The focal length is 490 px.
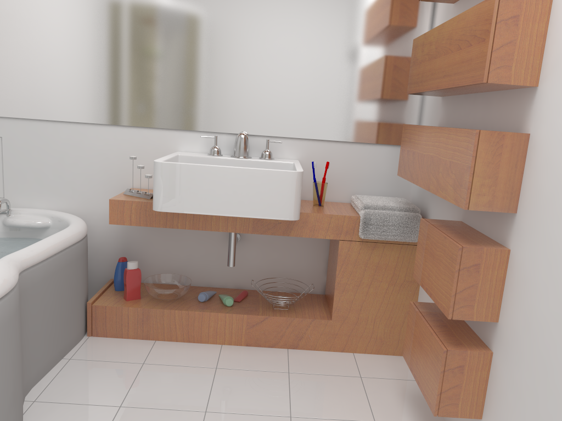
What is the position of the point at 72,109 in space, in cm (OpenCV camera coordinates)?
(-110, -53, 257)

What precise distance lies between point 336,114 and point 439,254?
1135 millimetres

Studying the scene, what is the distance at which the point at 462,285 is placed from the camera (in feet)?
5.08

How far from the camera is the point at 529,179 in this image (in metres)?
1.44

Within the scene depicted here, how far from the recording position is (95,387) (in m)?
2.01

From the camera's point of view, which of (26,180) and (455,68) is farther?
(26,180)

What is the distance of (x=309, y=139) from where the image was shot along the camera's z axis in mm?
2613

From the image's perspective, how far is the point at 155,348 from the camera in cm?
236

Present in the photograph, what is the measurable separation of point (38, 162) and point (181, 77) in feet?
2.99

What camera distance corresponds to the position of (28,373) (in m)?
1.93

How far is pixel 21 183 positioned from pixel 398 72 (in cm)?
211

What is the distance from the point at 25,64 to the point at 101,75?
391mm

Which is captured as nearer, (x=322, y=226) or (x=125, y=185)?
(x=322, y=226)

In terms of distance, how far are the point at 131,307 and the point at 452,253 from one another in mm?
1582

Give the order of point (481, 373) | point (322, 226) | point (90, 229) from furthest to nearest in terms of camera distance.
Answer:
point (90, 229) > point (322, 226) > point (481, 373)

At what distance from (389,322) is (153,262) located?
52.1 inches

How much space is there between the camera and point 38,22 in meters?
2.48

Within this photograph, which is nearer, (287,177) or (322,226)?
(287,177)

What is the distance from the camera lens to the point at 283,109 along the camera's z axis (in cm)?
257

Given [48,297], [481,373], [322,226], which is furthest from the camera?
[322,226]

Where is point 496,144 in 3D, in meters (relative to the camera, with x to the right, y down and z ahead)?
(0.65, -0.20, 1.46)

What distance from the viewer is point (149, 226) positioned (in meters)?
2.33

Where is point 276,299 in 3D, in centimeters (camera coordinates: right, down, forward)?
(-2, 44, 244)
